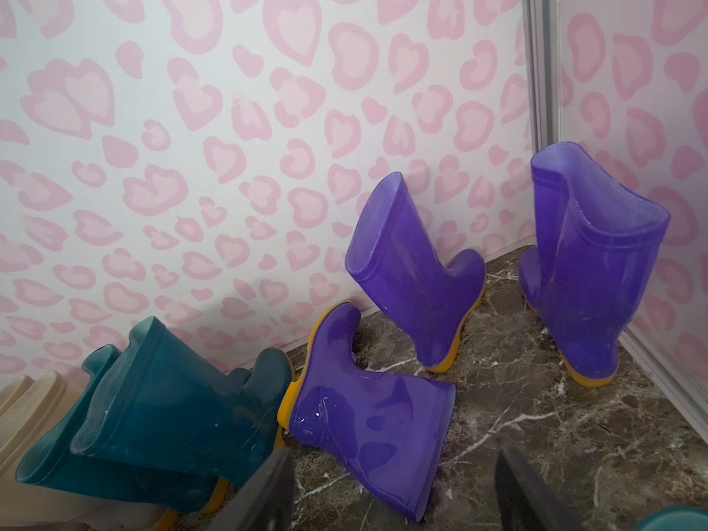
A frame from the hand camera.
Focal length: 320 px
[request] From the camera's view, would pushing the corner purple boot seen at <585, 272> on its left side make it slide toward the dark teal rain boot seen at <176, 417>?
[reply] no
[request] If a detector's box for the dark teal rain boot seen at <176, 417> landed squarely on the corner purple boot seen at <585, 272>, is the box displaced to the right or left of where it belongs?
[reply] right
